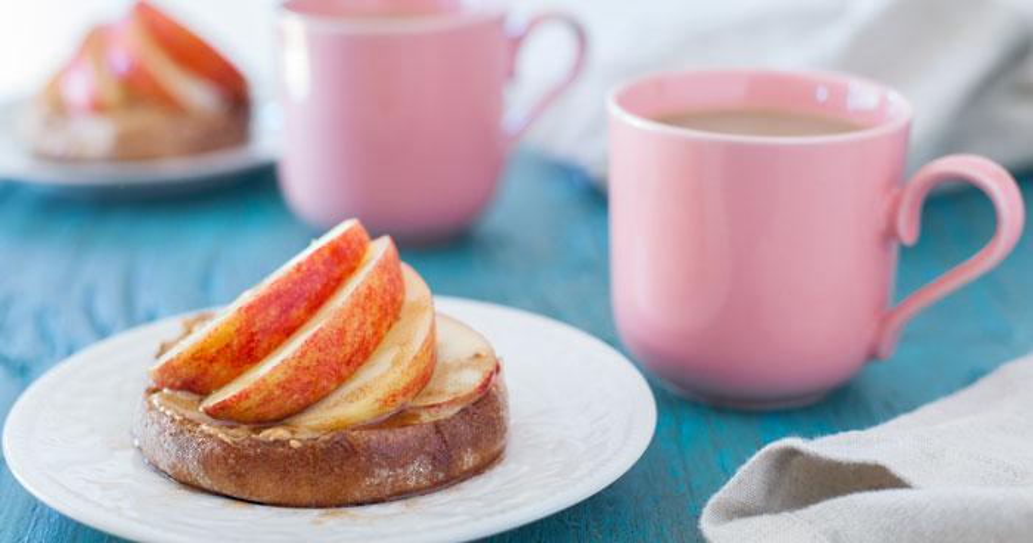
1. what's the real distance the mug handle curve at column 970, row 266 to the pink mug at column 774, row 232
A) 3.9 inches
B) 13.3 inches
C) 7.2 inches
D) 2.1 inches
D)
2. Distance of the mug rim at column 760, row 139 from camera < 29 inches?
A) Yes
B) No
A)
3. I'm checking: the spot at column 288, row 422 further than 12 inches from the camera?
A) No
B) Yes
B)
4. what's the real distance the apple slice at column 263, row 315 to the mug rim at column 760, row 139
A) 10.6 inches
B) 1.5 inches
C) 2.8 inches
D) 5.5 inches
D)
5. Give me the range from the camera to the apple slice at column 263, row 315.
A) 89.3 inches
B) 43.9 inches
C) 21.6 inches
C)
